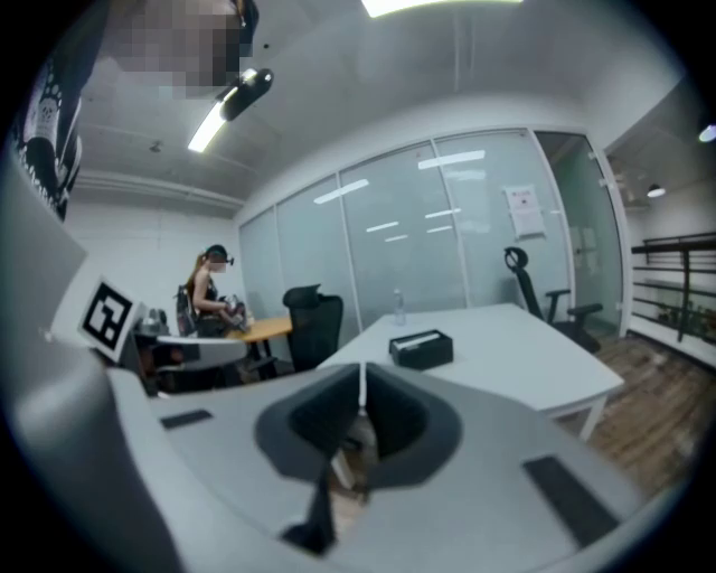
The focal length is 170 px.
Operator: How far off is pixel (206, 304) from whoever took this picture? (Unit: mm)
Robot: About 1034 millimeters from the camera.
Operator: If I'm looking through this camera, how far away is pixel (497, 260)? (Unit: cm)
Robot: Around 122.2 centimeters.
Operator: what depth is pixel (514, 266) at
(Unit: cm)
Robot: 94.4 centimeters from the camera.
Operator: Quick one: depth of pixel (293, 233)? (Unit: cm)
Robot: About 212.9 centimeters.
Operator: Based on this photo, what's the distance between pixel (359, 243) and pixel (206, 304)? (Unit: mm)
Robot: ~1513 millimeters
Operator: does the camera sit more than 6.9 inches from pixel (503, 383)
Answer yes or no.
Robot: Yes.
